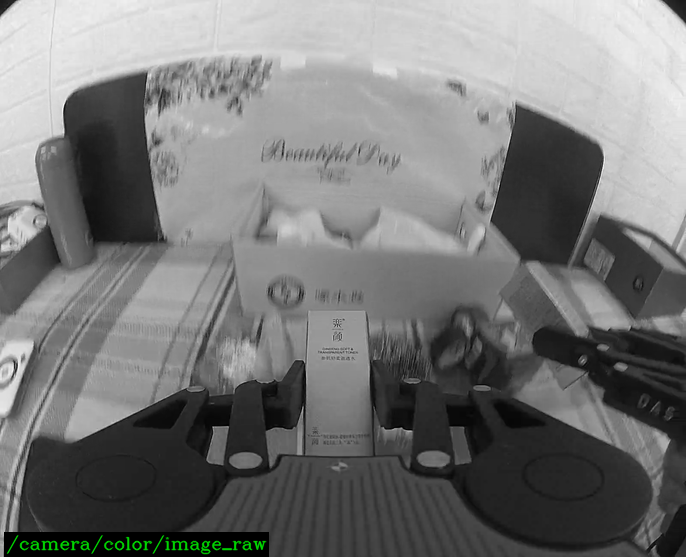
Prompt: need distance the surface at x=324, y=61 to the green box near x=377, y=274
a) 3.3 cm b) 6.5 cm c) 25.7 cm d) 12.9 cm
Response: c

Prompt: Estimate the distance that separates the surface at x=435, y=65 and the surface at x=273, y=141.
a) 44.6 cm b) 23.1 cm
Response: b

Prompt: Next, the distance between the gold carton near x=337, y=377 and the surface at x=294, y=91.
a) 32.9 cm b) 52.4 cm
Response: a

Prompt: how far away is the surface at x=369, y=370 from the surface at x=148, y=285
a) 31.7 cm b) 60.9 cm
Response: a

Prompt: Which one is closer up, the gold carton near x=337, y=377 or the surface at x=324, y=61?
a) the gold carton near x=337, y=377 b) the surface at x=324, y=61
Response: a

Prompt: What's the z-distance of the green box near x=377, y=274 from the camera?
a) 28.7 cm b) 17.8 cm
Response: a

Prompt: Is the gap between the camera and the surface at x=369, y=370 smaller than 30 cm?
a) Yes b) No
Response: a

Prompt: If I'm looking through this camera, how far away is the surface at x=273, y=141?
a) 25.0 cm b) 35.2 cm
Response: b

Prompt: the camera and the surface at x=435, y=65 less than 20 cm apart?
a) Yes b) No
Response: b

